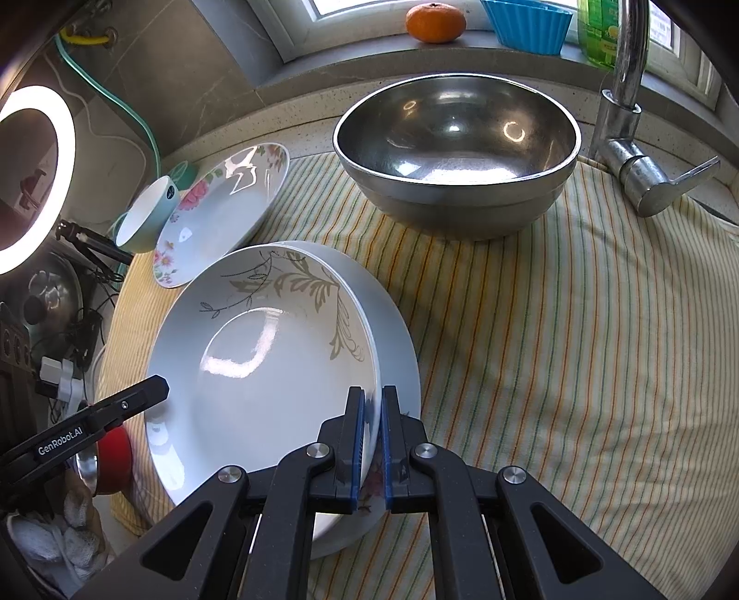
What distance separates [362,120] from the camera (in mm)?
158

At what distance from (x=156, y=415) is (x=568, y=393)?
0.868ft

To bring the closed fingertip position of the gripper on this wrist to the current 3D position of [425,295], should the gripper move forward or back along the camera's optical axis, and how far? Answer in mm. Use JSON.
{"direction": "forward", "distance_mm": 36}

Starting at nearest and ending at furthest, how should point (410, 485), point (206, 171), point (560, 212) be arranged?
point (410, 485)
point (560, 212)
point (206, 171)

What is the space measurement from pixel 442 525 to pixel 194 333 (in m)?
0.202

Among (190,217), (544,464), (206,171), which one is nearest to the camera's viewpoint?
(544,464)

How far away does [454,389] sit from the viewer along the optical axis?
0.474 feet

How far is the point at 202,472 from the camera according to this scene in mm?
147

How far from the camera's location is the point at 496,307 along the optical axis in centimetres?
15.3

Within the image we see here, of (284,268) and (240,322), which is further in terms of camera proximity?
(240,322)

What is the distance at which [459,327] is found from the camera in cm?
15.3

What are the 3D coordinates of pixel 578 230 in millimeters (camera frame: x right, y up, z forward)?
(142, 62, 150)

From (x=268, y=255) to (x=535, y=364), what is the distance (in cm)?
16.7

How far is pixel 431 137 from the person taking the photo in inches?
6.65

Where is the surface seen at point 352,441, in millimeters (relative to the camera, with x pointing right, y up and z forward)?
(-6, -37, 83)

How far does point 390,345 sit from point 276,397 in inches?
3.13

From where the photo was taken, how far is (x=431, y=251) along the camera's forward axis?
175 mm

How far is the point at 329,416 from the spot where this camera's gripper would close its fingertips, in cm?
3.1

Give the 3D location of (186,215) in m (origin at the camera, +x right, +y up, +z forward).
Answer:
(-0.215, 0.123, 0.265)

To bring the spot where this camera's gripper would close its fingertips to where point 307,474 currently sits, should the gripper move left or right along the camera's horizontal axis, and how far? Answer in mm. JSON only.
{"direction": "left", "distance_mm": 18}

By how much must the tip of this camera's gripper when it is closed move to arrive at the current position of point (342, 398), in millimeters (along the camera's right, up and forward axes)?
(-16, -4, 15)

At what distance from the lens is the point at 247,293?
0.593 feet

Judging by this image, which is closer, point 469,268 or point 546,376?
point 546,376

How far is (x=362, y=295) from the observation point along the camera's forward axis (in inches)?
5.31

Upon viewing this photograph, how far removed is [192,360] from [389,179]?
0.182m

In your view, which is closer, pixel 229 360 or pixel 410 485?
pixel 410 485

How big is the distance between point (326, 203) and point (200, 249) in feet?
0.484
